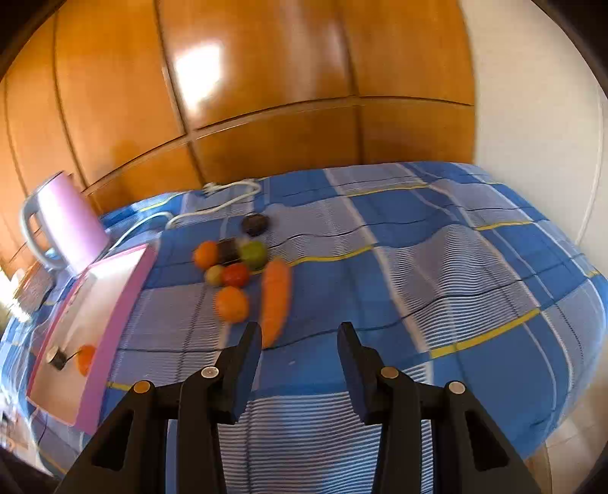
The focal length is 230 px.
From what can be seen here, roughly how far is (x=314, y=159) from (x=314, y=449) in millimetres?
533

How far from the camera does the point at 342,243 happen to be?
28.9cm

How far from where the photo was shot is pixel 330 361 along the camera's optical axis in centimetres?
17.2

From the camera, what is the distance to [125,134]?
0.393 meters

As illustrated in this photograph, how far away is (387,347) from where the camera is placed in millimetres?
172

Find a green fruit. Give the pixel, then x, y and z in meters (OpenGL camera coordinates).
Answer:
(253, 254), at (-0.052, 0.012, -0.269)

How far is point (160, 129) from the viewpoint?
408 millimetres

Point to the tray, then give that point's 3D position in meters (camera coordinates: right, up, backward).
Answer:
[121,304], at (-0.224, -0.050, -0.233)

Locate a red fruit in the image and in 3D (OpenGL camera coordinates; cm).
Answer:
[235, 275], at (-7.0, -1.2, -25.4)

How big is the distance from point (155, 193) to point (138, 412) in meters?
0.607

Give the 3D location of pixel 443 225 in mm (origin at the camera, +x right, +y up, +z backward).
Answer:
(205, 55, -283)

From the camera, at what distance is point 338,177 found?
44.8 cm

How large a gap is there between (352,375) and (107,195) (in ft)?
2.407

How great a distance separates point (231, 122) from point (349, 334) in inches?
19.98

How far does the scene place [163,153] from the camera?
0.449 metres

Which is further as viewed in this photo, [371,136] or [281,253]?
[371,136]

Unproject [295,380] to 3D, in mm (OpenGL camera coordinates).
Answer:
(-2, -89, -165)

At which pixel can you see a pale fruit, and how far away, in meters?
(214, 274), 0.261 meters

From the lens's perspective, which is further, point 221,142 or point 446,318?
point 221,142

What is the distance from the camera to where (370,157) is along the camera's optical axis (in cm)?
50.6

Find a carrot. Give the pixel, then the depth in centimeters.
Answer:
[275, 304], 21.1 centimeters

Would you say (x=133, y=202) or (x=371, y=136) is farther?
(x=133, y=202)
